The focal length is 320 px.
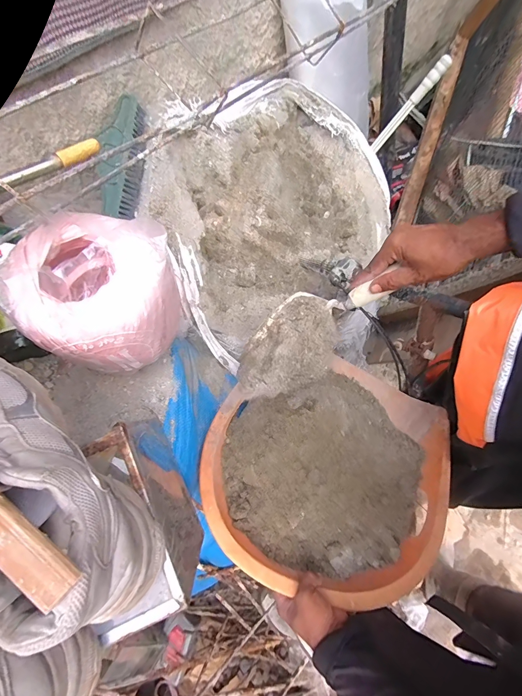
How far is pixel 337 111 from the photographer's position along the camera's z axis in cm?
77.2

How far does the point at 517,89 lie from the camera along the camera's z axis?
130.4cm

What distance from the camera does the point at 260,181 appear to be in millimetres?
691

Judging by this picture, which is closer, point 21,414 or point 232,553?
point 21,414

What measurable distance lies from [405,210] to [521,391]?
1031mm

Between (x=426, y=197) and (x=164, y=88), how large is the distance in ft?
3.124

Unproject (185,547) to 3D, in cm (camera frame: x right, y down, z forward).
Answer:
(-7.9, 20.8, 33.6)

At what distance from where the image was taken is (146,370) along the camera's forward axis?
489mm

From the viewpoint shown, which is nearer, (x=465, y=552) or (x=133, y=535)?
(x=133, y=535)

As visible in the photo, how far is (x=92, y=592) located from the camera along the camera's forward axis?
19.8cm

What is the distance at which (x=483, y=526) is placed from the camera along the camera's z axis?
1.191 meters

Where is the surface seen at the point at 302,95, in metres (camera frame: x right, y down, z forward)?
(0.095, -0.585, 0.749)

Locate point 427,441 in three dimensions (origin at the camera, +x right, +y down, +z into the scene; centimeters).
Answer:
(32.7, 18.3, 63.5)

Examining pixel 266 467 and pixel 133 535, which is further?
pixel 266 467

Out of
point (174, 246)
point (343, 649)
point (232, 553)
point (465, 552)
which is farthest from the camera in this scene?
point (465, 552)

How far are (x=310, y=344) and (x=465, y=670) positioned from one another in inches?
18.29

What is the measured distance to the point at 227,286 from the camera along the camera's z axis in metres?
0.659

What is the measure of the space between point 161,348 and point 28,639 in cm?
29.2

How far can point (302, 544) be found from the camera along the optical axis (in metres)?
0.555

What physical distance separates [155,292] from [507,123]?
1584mm

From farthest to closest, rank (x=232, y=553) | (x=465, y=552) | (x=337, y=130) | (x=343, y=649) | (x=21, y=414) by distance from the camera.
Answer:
(x=465, y=552)
(x=337, y=130)
(x=232, y=553)
(x=343, y=649)
(x=21, y=414)

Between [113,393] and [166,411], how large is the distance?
7.9 centimetres

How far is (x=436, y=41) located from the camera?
1550 mm
